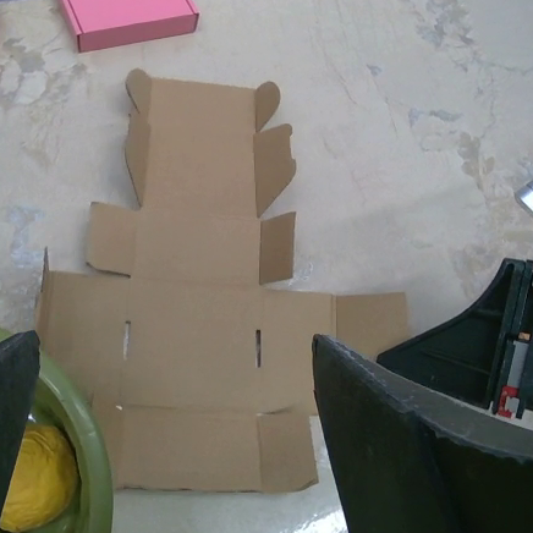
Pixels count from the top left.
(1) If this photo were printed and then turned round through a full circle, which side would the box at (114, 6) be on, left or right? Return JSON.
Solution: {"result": "left"}
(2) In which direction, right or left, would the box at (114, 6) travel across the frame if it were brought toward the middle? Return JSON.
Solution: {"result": "right"}
